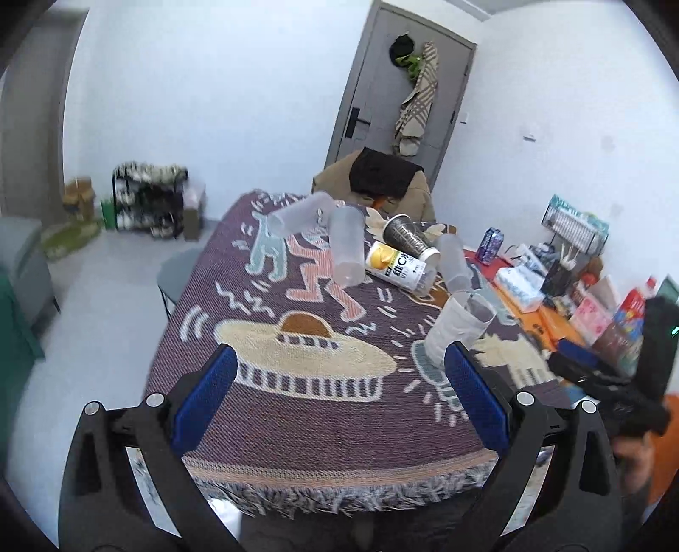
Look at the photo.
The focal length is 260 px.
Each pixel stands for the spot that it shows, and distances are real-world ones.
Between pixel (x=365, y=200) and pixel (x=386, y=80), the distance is 1.1 m.
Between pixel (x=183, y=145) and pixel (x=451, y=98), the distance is 2.1 m.
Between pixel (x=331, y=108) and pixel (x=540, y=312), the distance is 1.7 m.
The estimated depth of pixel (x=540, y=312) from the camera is 0.6 m.
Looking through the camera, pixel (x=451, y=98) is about 1.6 m away.
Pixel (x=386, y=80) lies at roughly 1.5 m from the camera.
